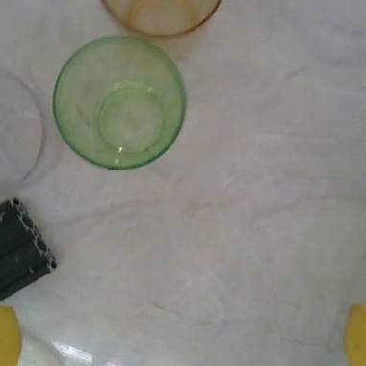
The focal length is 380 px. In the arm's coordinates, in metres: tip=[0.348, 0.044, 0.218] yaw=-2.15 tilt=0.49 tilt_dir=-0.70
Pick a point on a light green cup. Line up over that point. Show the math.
Light green cup: pixel (118, 103)
Going straight down, the gripper lands at: (162, 238)
Offset right in the picture ≈ -0.033 m
Offset up in the picture ≈ 0.102 m
Picture right, in the arm's axes = (cos(yaw), sin(yaw)) = (cos(-2.15), sin(-2.15)) = (-0.547, -0.837)
Picture up, in the arm's axes = (-sin(yaw), cos(yaw)) = (0.837, -0.547)
Move = offset right × picture right + offset up × picture up = -0.033 × (-0.547, -0.837) + 0.102 × (0.837, -0.547) = (0.103, -0.028) m
Target = tip + move = (0.348, 0.044) + (0.103, -0.028) = (0.451, 0.016) m
Length of the move = √(0.103² + (-0.028)²) = 0.107 m
Lined up before the move (within 0.02 m)? 0.107 ≥ 0.02, so no
